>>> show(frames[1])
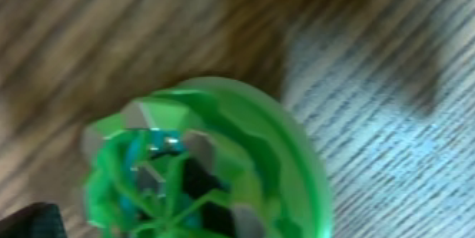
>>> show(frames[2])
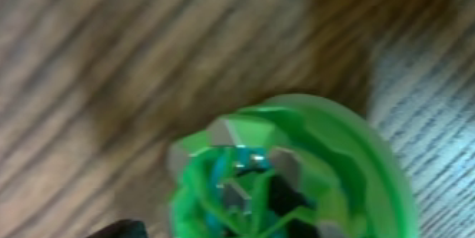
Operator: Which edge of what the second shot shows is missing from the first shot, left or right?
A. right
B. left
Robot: B.
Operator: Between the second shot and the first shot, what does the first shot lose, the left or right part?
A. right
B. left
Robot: B.
